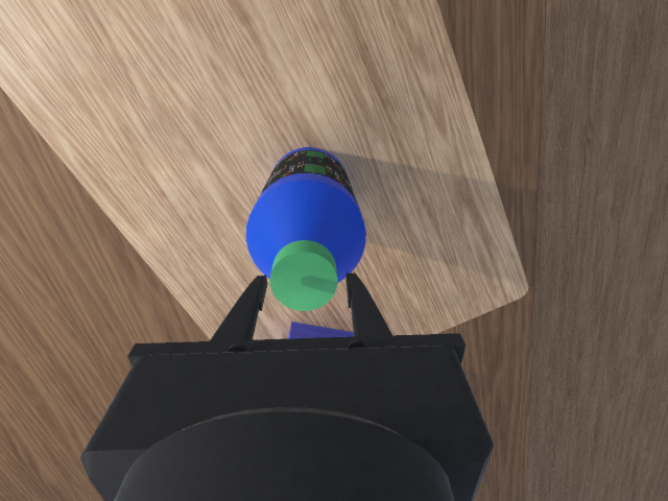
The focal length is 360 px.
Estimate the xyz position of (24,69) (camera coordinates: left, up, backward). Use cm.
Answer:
(22.8, 13.3, -26.5)

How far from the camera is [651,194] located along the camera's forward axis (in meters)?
1.235

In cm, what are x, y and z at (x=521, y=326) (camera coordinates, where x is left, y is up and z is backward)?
(-19.9, -8.0, -38.4)

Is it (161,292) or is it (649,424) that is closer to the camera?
(161,292)

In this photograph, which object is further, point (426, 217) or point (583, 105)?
point (583, 105)

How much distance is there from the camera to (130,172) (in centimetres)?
29.9

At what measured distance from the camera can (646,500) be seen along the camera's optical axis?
1965 millimetres

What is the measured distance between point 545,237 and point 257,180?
1.273 m

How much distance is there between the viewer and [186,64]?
0.269m

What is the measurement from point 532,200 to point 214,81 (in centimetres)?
28.8

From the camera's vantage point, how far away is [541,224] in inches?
49.69

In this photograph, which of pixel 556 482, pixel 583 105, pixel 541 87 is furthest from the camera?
pixel 556 482

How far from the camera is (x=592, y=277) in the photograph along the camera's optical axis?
136.0 cm

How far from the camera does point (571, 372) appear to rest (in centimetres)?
155.3

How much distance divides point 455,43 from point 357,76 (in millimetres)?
77

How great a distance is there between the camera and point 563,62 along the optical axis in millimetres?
1052

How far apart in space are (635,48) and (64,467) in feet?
5.221
